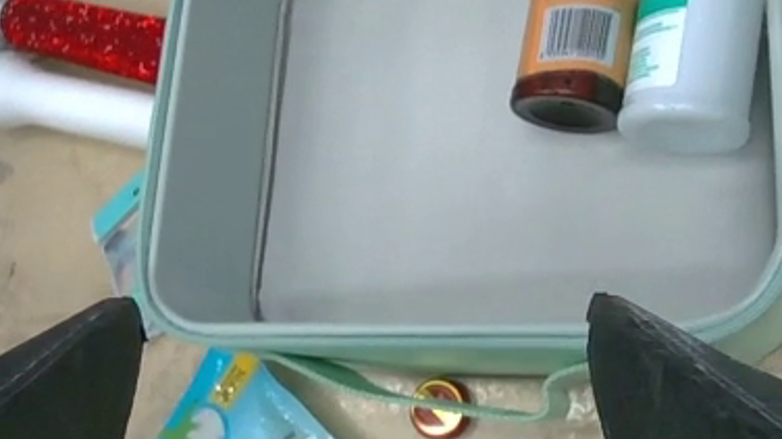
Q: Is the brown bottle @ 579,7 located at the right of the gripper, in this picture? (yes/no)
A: Yes.
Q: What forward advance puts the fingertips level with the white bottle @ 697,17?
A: About 15.5 cm.
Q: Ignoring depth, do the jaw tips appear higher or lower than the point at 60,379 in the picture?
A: Higher.
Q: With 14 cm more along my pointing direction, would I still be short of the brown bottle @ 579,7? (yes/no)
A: Yes.
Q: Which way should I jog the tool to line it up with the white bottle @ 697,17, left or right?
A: Right.
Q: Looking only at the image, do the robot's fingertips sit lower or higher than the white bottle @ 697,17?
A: Lower.
